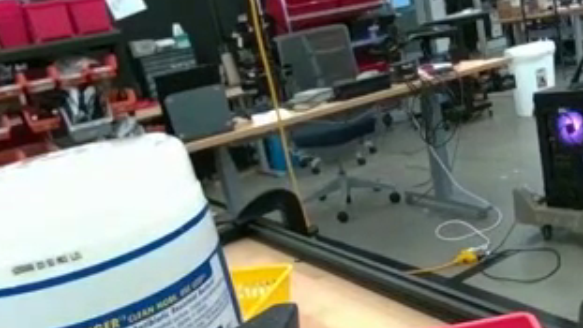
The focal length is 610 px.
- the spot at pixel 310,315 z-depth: 21.3 inches.
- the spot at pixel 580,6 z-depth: 174.7 inches.
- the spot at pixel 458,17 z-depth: 160.4 inches.
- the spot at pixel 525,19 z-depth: 176.9 inches.
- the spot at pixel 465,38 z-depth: 164.4 inches.
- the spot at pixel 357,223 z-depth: 120.5 inches.
